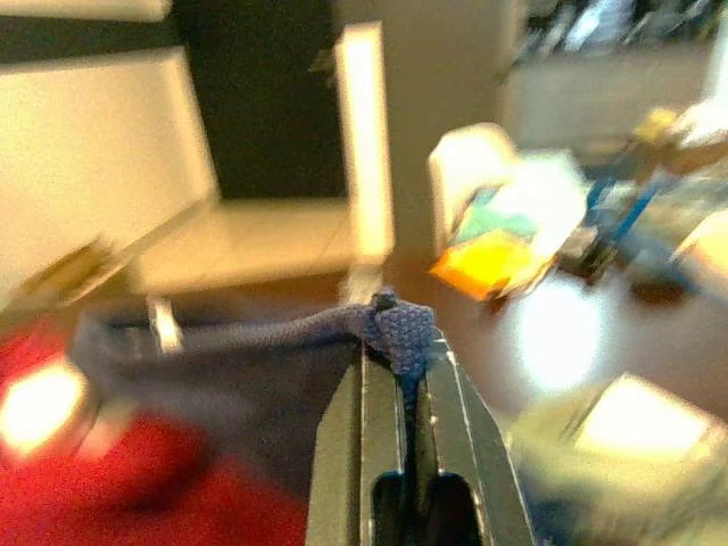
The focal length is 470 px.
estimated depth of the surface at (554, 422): 16.1 inches
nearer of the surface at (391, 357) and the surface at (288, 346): the surface at (391, 357)
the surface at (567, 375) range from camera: 20.0 inches
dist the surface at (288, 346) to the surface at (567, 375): 18.9 inches
